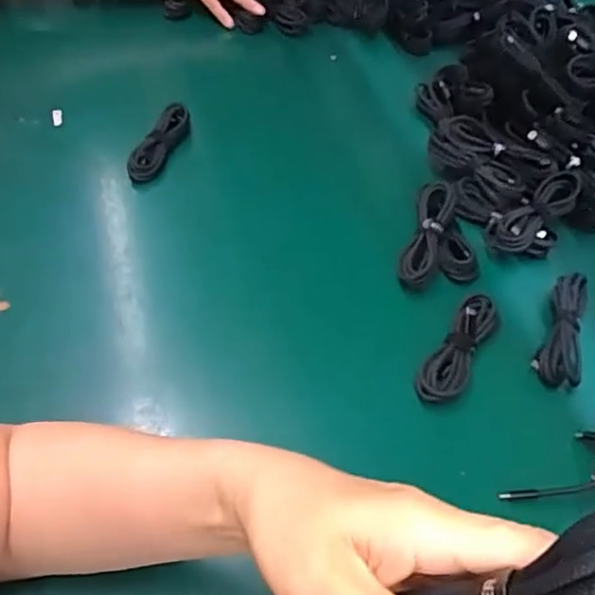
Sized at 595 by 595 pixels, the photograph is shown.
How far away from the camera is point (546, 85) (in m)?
0.64

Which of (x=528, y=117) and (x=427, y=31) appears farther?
(x=427, y=31)

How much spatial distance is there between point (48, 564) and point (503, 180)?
51.7cm

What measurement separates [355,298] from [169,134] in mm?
272

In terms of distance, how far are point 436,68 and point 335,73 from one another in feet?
0.42

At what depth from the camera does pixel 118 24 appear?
821 millimetres

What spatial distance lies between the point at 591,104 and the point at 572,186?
0.351ft

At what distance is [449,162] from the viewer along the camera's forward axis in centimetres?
62.9

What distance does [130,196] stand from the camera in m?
0.67

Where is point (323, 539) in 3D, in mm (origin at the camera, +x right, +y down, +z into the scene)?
(8, 82, 204)

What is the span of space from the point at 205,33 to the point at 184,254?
0.35 metres

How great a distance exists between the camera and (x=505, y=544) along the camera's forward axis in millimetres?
188

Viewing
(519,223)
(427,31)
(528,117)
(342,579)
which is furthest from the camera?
(427,31)

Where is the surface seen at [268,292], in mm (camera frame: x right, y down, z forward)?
(-36, -5, 675)

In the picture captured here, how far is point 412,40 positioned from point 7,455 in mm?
703

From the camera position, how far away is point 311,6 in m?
0.83

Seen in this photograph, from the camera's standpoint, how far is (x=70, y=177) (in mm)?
666

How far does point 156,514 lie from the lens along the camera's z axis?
27.7 centimetres

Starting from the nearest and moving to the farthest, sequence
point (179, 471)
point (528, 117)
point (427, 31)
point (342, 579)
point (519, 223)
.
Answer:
point (342, 579), point (179, 471), point (519, 223), point (528, 117), point (427, 31)

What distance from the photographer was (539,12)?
0.71 m

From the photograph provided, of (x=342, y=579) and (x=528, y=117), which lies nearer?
(x=342, y=579)

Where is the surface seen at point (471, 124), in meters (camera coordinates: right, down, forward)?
(0.174, -0.176, 0.622)
